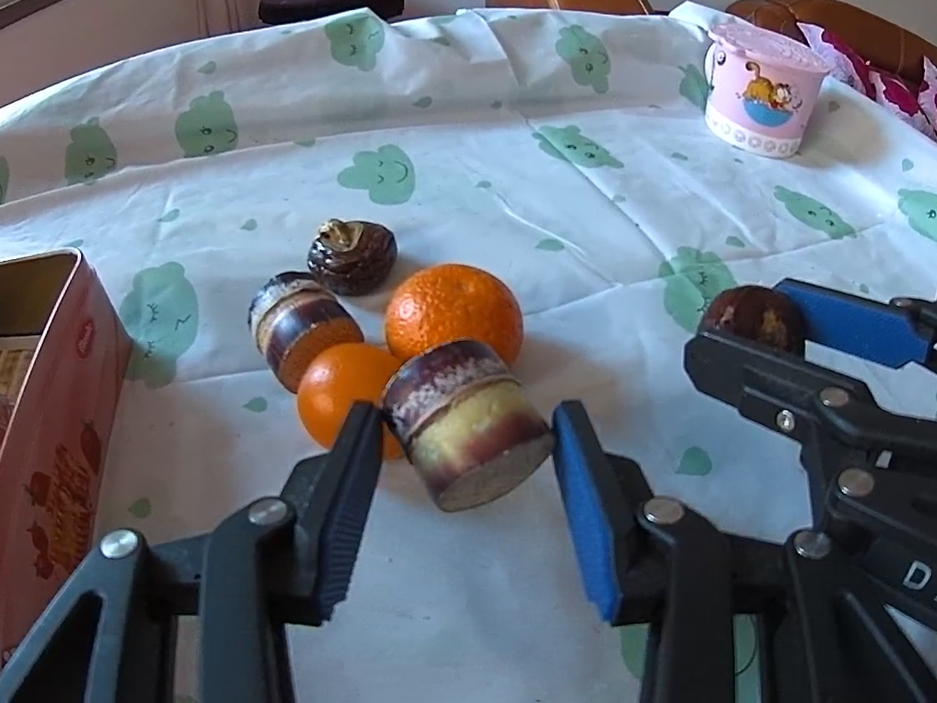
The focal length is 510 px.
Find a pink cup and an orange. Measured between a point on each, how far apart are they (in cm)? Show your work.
Pink cup: pixel (766, 77), depth ≈ 30.1 cm
Orange: pixel (445, 303), depth ≈ 16.0 cm
Gap across the image ≈ 27.2 cm
Depth gap = 30.1 - 16.0 = 14.1 cm
Distance = √(gap across the image² + depth gap²) = √(27.2² + 14.1²) = 30.6 cm
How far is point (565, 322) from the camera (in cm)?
19.9
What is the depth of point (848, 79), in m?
1.592
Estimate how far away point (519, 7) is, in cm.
140.7
